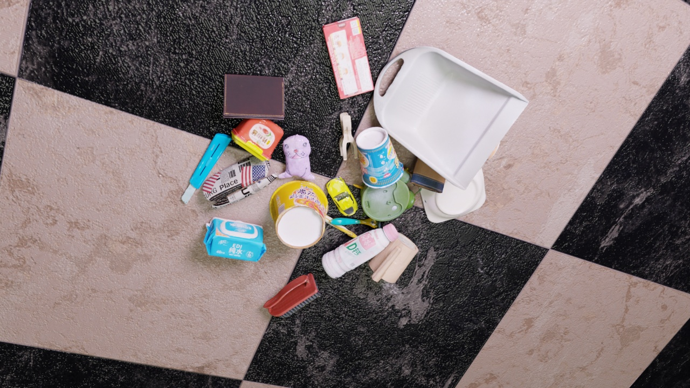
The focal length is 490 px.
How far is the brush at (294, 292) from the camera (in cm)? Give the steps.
Opposite edges: (269, 313), (315, 282)
Actual span parallel to the image plane ≈ 14.2 cm
Apparent span = √((315 - 269)² + (313 - 282)²) = 55 px
Distance = focal length · actual span / apparent span = 490 · 14.2 / 55 = 126.5 cm
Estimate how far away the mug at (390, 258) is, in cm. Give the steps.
Opposite edges: (412, 241), (373, 280)
Actual span parallel to the image plane ≈ 13.7 cm
Apparent span = √((412 - 373)² + (280 - 241)²) = 55 px
Distance = focal length · actual span / apparent span = 490 · 13.7 / 55 = 122.1 cm
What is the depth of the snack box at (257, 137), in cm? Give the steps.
Opposite edges: (232, 130), (271, 157)
Actual span parallel to the image plane ≈ 10.0 cm
Apparent span = √((271 - 232)² + (157 - 130)²) = 47 px
Distance = focal length · actual span / apparent span = 490 · 10.0 / 47 = 104.3 cm
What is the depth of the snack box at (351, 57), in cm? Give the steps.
Opposite edges: (340, 20), (358, 94)
Actual span parallel to the image plane ≈ 15.8 cm
Apparent span = √((358 - 340)² + (94 - 20)²) = 76 px
Distance = focal length · actual span / apparent span = 490 · 15.8 / 76 = 101.9 cm
